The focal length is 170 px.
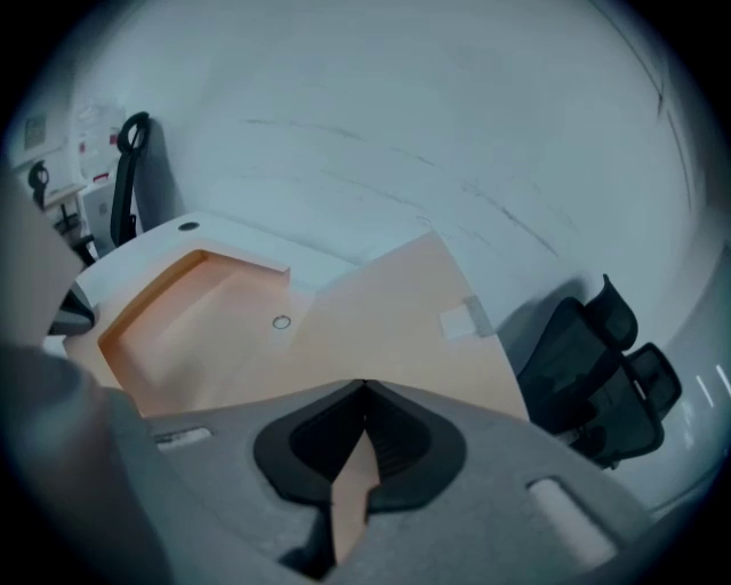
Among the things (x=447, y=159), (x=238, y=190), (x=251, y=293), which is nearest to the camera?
(x=251, y=293)

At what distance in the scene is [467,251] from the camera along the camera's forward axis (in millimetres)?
433

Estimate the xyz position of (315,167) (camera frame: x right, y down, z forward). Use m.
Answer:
(-0.129, -0.309, 0.365)

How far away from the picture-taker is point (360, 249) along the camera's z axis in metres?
0.474

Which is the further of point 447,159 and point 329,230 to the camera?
point 329,230

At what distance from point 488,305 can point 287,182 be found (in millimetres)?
721

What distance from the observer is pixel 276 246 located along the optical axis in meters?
0.440

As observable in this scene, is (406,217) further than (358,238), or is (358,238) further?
(358,238)

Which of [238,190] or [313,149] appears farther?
[238,190]

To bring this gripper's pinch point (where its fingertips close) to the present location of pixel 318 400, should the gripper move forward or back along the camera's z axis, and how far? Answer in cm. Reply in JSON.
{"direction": "back", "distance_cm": 2.8}

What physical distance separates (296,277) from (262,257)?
0.357ft

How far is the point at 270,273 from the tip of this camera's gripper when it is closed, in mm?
269

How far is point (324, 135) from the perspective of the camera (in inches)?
12.58

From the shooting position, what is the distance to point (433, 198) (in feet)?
1.229

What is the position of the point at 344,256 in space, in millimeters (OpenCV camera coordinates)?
(-67, -102, 492)

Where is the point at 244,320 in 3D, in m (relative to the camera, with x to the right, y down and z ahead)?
(-0.203, 0.048, 0.249)

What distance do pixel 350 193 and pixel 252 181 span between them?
11.56 inches

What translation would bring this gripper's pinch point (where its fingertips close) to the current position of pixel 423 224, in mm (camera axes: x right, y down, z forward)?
(149, -225, 308)

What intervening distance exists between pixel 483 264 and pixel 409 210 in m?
0.268

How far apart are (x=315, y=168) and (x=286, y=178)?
0.294 feet

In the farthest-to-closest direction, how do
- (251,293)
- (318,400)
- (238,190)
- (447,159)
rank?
(238,190)
(447,159)
(251,293)
(318,400)

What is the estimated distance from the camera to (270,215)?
445mm

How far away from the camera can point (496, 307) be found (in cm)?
51.4

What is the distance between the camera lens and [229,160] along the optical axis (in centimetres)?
35.4

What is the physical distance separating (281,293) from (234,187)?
1.355 feet

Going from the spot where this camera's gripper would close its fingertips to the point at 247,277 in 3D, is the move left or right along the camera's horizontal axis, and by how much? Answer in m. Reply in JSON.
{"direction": "left", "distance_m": 0.228}

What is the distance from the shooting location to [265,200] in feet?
1.381
